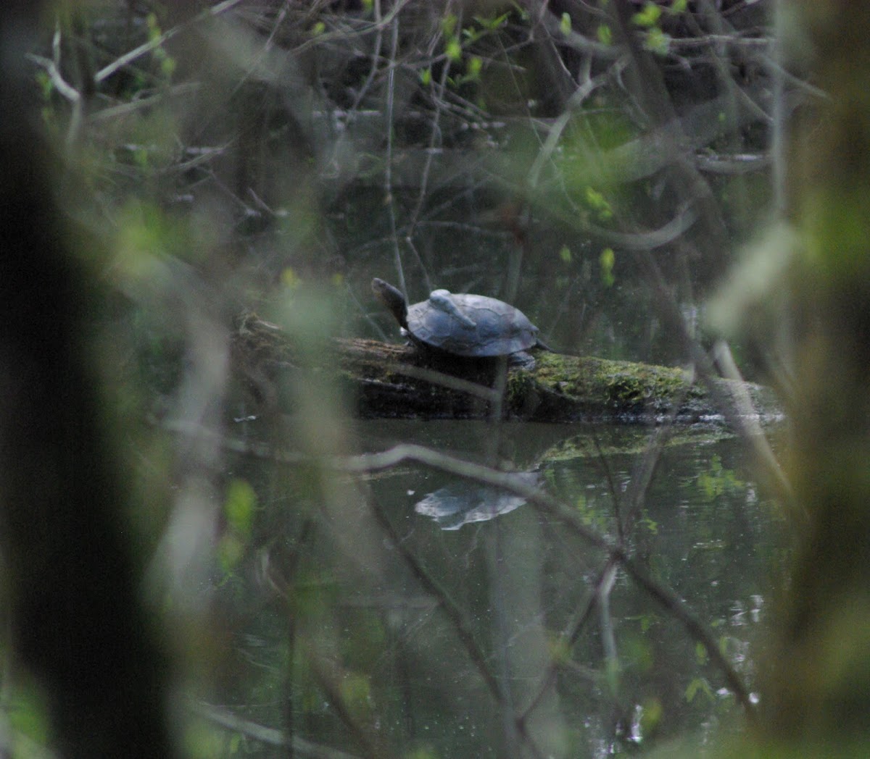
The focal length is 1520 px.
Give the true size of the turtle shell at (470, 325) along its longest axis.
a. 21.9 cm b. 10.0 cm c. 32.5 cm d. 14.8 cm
a

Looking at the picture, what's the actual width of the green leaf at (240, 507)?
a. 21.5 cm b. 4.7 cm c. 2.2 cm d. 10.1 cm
c

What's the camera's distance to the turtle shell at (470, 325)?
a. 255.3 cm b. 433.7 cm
a

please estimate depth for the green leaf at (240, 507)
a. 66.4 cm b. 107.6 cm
b

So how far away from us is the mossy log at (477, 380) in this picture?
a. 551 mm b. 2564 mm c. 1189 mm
b

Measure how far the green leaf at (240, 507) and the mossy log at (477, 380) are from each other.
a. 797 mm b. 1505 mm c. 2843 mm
b

